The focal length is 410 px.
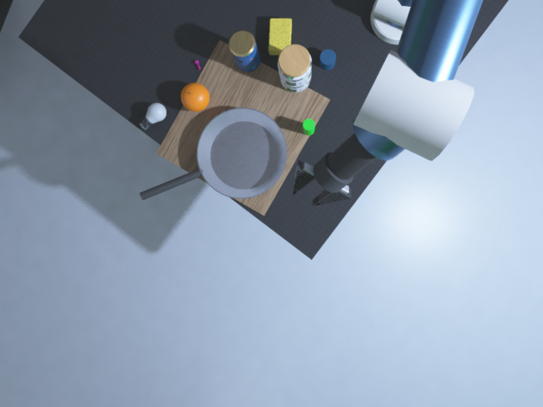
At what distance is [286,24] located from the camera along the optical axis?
3.540 ft

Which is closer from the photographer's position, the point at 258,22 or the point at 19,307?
the point at 258,22

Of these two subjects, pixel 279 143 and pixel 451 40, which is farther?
pixel 279 143

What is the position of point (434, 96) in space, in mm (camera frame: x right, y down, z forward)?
(200, -132, 505)

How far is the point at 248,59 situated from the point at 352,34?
299 mm

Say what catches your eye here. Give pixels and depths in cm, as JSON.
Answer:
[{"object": "cylinder", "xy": [327, 60], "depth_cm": 106.3}, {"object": "jar", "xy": [294, 68], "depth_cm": 97.4}, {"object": "sponge", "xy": [279, 35], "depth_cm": 108.0}, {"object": "pan", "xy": [236, 155], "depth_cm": 111.4}]

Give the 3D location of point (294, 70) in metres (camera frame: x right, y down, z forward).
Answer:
(0.056, -0.316, 0.974)

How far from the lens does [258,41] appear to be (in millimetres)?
1121

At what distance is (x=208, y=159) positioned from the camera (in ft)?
3.655

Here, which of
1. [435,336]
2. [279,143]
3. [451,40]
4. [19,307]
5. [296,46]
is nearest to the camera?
[451,40]

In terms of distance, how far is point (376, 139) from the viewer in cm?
56.3

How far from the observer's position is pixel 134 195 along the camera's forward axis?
6.231 ft

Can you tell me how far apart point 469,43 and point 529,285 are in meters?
1.169

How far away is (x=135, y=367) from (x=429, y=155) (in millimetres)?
1779

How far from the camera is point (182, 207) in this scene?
187.8 cm

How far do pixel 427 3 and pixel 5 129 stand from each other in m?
2.072

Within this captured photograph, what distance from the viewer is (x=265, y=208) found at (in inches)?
43.61

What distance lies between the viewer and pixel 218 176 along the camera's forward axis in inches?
43.96
